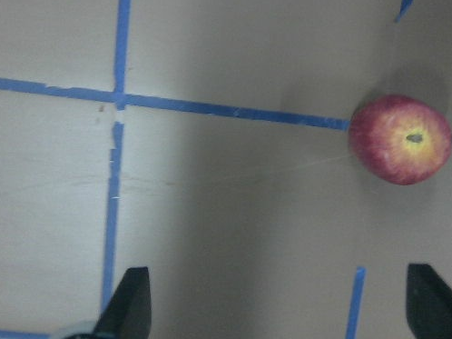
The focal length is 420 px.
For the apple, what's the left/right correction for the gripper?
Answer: 0.110 meters to the right
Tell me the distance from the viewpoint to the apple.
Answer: 0.330 meters
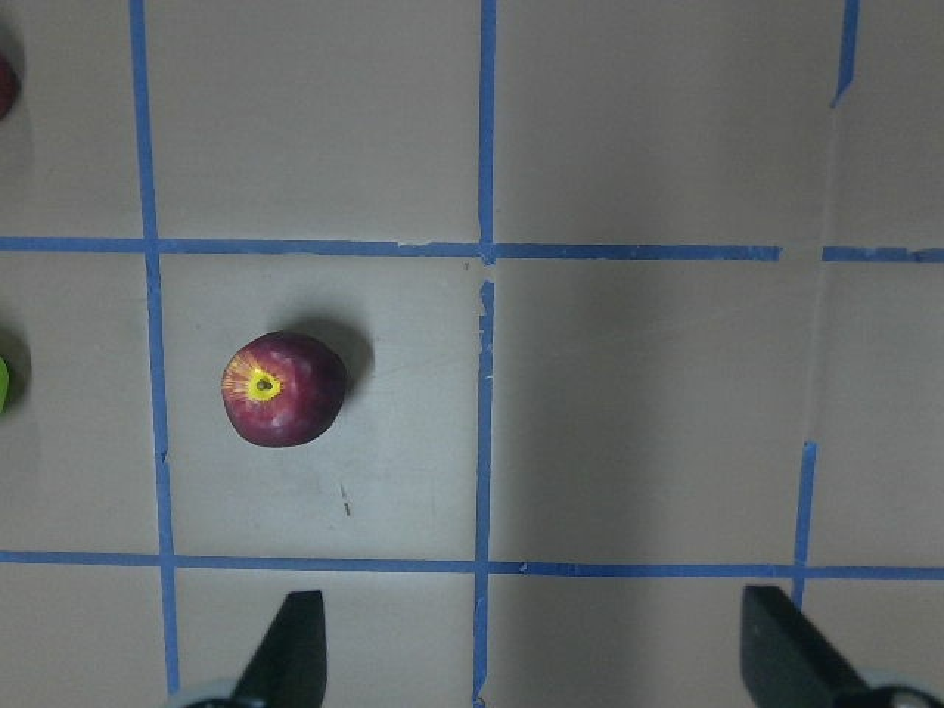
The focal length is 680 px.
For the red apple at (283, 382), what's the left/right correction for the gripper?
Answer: 0.134 meters to the left
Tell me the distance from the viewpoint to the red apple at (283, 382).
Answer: 0.425 meters
